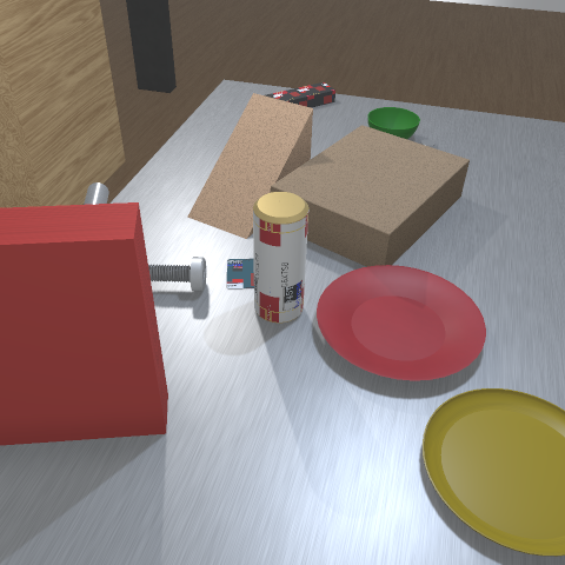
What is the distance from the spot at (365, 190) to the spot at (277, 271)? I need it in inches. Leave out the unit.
8

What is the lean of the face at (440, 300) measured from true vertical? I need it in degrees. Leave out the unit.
68

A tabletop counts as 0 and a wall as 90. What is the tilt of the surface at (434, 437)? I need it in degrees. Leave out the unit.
21

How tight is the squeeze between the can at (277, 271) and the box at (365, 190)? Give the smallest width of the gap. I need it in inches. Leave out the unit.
4

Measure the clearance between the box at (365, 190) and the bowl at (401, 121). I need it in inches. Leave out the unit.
2

